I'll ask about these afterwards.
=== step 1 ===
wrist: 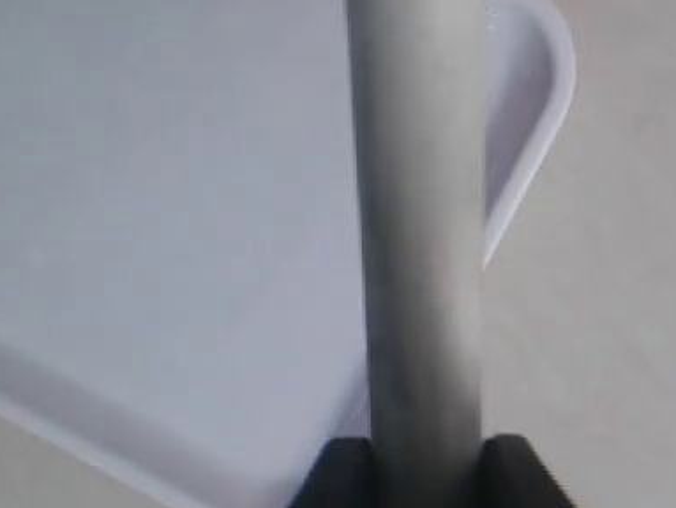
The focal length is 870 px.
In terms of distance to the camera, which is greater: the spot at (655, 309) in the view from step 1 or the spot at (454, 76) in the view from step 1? The spot at (655, 309) in the view from step 1.
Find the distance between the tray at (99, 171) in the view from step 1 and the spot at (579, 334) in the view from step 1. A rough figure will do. 16 centimeters.
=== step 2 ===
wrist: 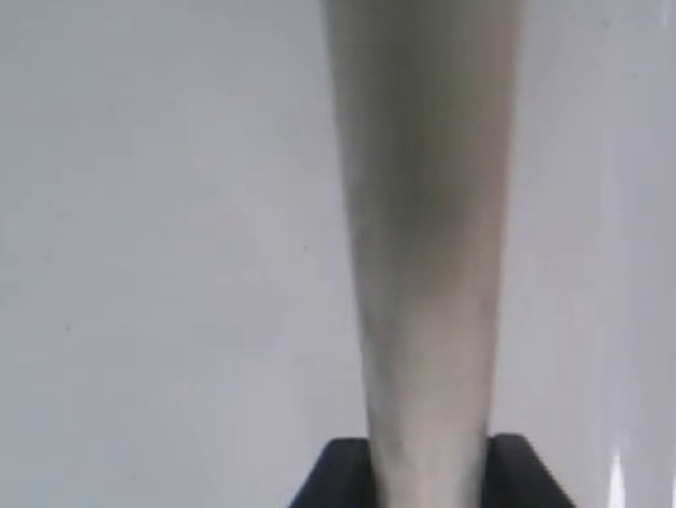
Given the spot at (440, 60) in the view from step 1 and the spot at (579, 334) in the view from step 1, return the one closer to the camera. The spot at (440, 60) in the view from step 1.
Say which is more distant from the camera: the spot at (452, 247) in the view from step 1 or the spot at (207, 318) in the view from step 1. The spot at (207, 318) in the view from step 1.
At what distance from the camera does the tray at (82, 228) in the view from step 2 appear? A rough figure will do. 13 centimeters.
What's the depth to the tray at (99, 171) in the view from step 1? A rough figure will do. 29 centimeters.
